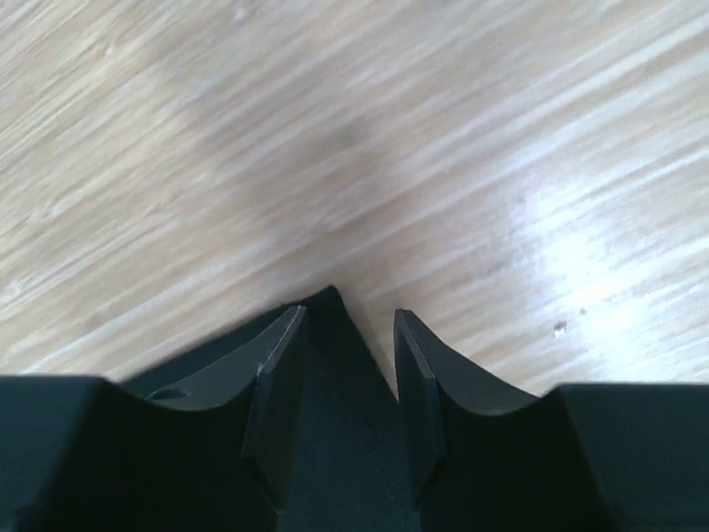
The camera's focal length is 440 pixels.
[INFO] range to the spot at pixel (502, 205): 14 centimetres
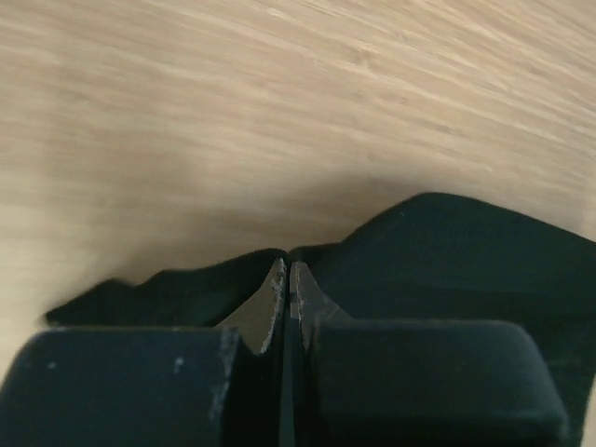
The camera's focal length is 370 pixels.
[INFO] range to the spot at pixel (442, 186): 30 centimetres
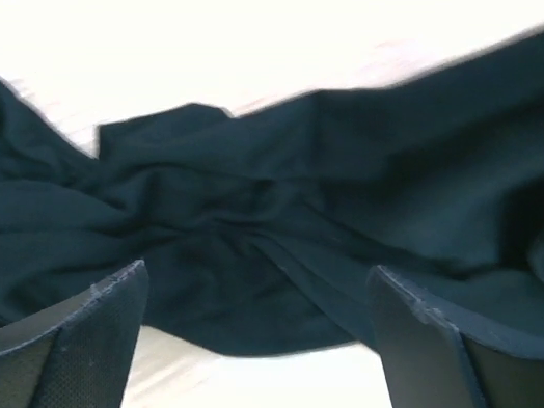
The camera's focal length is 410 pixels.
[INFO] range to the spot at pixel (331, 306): 26 centimetres
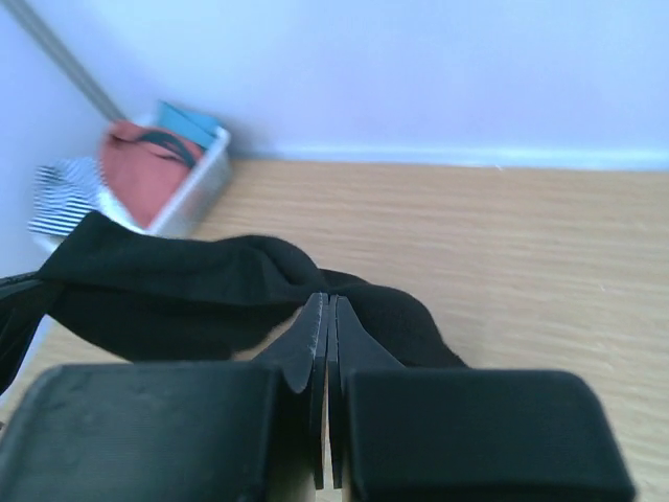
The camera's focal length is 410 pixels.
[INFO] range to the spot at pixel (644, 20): 49 centimetres
